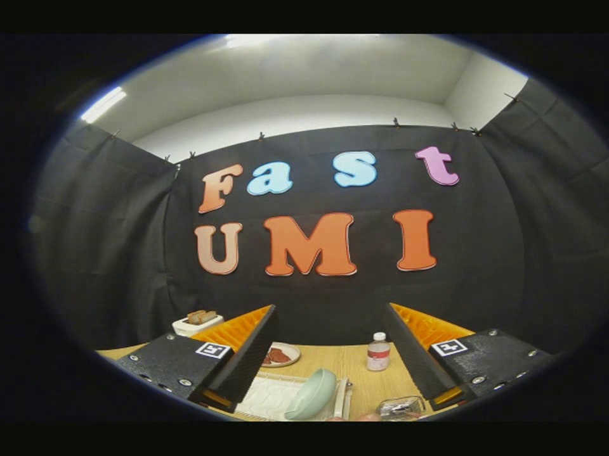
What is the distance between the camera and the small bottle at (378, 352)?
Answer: 0.406 metres.
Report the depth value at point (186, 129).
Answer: 1.553 metres.
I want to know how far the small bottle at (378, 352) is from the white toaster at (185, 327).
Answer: 0.628 metres.
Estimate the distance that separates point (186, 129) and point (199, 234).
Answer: 1.445 metres.
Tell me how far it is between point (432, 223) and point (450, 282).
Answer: 0.266 metres.
